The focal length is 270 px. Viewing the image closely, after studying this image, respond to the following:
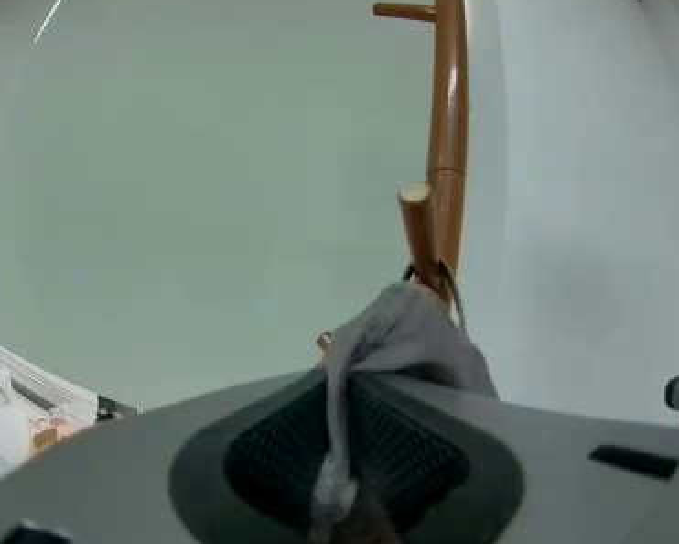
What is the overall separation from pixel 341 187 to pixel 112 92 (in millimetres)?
828

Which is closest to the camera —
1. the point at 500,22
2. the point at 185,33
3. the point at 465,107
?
the point at 465,107

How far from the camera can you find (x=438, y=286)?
0.16 meters

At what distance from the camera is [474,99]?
595mm

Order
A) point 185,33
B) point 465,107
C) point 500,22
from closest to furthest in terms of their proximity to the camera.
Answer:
point 465,107 < point 500,22 < point 185,33

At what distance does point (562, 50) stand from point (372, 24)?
57.5cm

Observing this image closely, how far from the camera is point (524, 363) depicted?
1.682ft

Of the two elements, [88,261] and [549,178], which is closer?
[549,178]

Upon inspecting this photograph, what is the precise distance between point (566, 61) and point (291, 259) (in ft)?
3.01

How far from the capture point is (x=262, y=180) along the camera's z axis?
688mm

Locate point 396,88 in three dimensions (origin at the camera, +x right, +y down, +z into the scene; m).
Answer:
(0.168, -0.533, 0.692)

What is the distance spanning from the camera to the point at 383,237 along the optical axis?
72.1 centimetres

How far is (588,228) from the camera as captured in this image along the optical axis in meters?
0.50

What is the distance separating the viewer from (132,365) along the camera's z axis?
0.71 meters

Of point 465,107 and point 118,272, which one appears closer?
point 465,107

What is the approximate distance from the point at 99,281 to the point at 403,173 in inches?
37.35

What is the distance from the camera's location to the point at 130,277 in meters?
0.68

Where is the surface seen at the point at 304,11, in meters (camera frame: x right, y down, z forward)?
(-0.114, -0.822, 0.650)

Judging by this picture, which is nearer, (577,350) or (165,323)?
(577,350)

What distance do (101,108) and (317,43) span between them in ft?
2.41

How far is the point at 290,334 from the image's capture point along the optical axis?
72.3 centimetres

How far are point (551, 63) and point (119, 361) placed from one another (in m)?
1.47

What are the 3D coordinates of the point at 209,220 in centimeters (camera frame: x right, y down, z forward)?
(-34.8, -13.2, 68.6)
